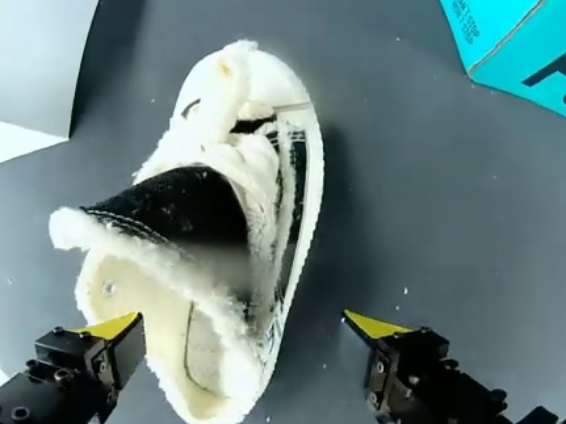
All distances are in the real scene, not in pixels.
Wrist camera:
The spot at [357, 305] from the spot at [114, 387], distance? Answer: I get 16.3 cm.
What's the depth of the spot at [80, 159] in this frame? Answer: I'd estimate 21.1 cm.
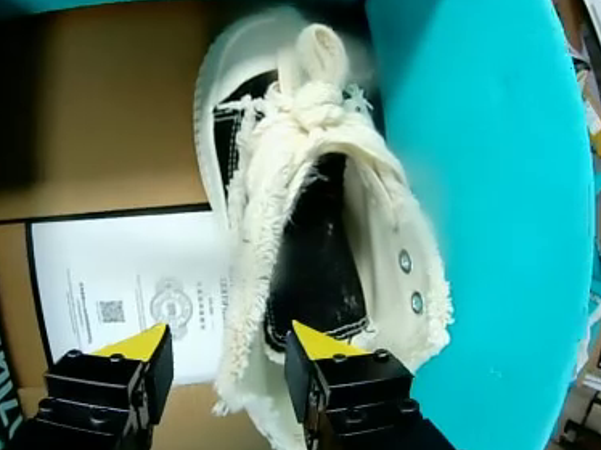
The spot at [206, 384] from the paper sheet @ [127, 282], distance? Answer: I get 8.4 cm.
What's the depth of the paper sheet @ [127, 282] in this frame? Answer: I'd estimate 17.8 cm.
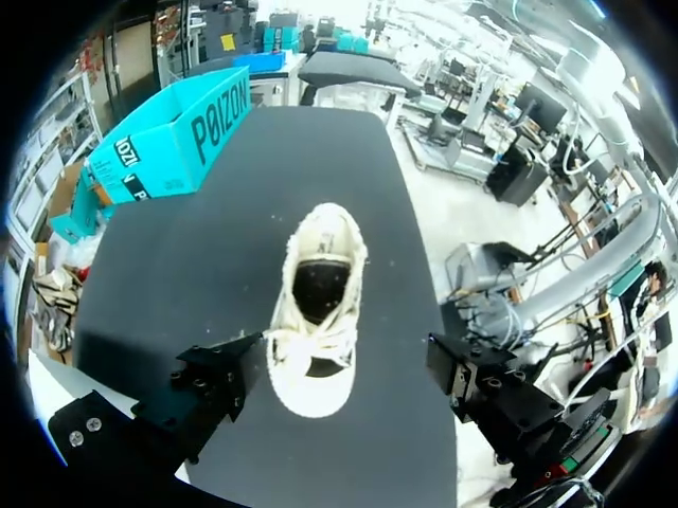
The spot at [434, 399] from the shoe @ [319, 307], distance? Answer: I get 20.6 cm.
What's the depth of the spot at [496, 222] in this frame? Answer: I'd estimate 164.3 cm.
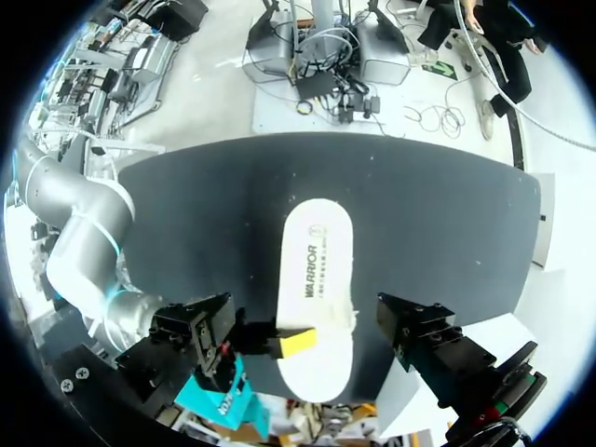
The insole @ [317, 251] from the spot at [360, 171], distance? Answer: I get 16.9 cm.
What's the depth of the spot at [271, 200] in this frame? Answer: I'd estimate 31.7 cm.
